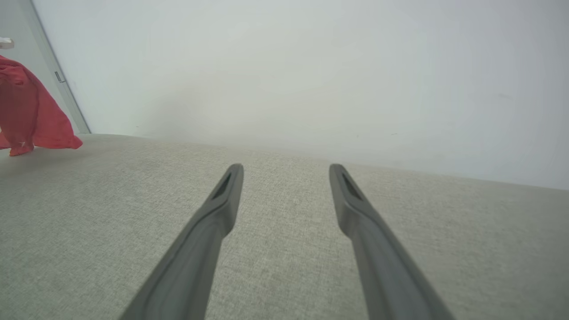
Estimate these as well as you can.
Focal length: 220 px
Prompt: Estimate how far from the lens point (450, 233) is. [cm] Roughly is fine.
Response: About 18 centimeters from the camera.

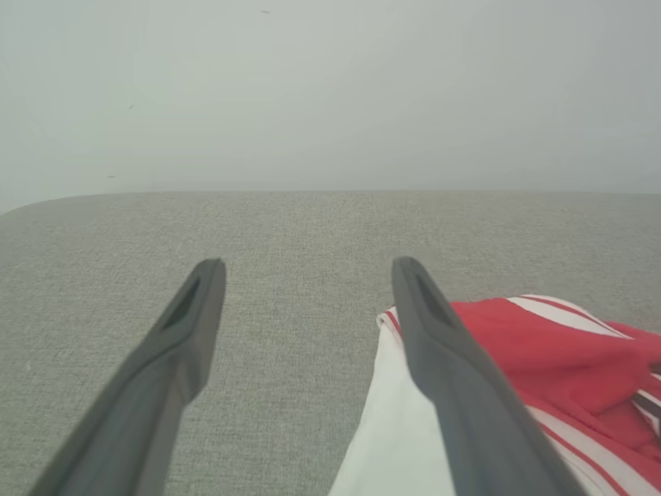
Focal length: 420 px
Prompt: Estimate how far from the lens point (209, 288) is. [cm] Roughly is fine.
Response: About 9 centimeters from the camera.

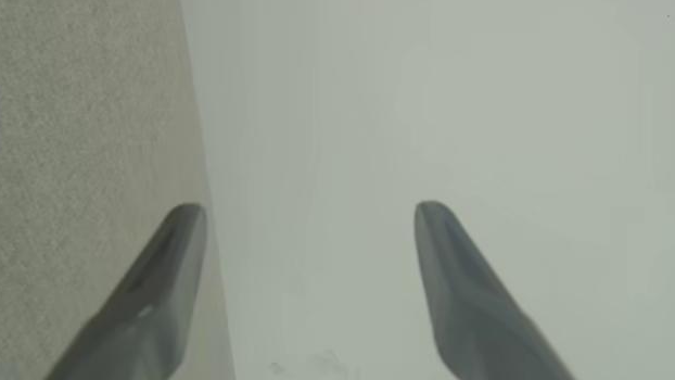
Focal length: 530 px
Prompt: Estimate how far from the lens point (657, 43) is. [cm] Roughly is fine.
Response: About 48 centimeters from the camera.

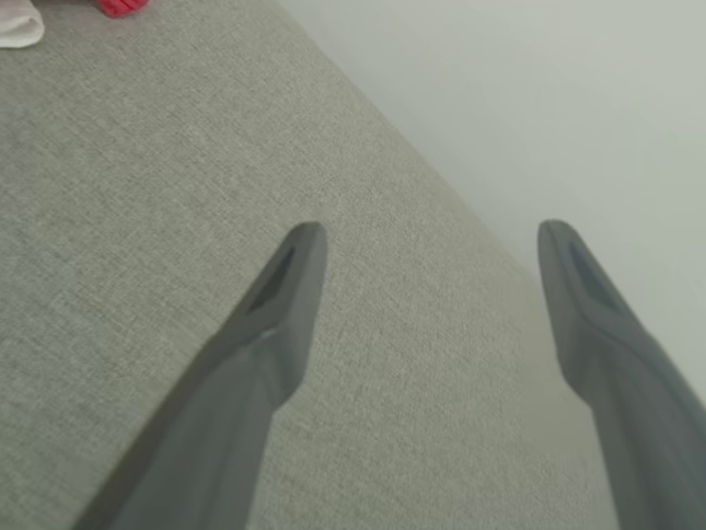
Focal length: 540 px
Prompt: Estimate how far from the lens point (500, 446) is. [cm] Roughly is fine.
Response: About 33 centimeters from the camera.

